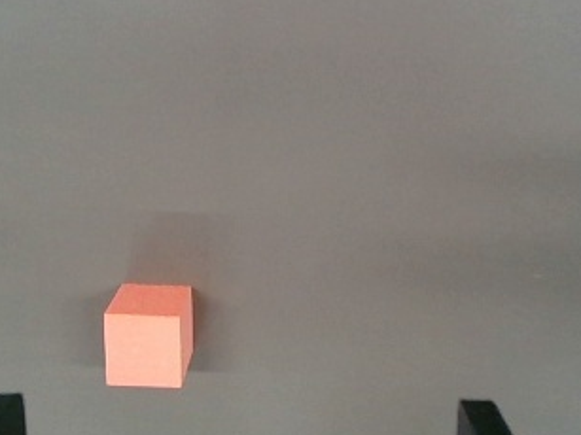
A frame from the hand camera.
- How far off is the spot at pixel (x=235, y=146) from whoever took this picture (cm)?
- Around 59.4 cm.
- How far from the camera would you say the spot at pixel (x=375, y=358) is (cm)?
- Around 65.7 cm.
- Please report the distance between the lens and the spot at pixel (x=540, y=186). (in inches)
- Around 23.7 in.
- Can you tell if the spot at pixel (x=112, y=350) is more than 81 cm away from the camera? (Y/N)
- N.
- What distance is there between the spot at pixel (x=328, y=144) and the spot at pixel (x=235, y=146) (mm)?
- Around 75 mm.
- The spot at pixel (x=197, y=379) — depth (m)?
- Around 0.667 m.
